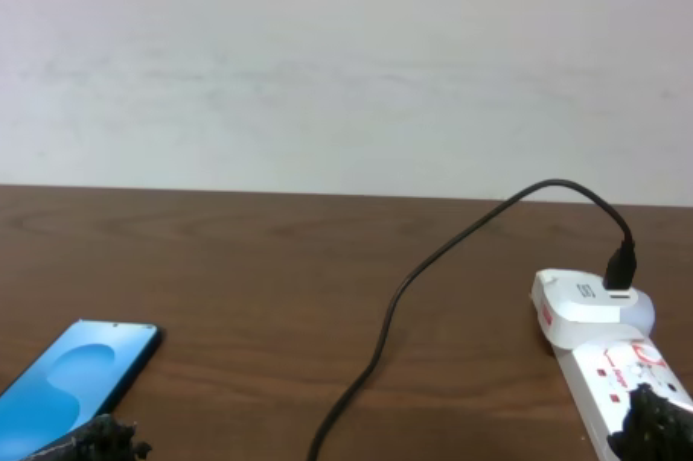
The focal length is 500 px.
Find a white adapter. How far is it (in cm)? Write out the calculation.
Position in the image: (596, 320)
Edge pixels: (571, 394), (660, 356)
Size in the image = √((660 - 571)² + (394 - 356)²) = 97 px
True size ≈ 6.1 cm
Distance = focal length × true size / size in the image = 500 × 6.1 / 97 = 31.4 cm
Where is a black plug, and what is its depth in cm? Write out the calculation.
Position in the image: (619, 274)
Edge pixels: (615, 290), (627, 241)
Size in the image = √((627 - 615)² + (290 - 241)²) = 50 px
True size ≈ 3.3 cm
Distance = focal length × true size / size in the image = 500 × 3.3 / 50 = 33.0 cm
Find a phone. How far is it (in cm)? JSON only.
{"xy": [70, 387], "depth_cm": 32.2}
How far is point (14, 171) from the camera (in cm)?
63.4
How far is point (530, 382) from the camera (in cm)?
34.1
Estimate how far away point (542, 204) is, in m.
0.600
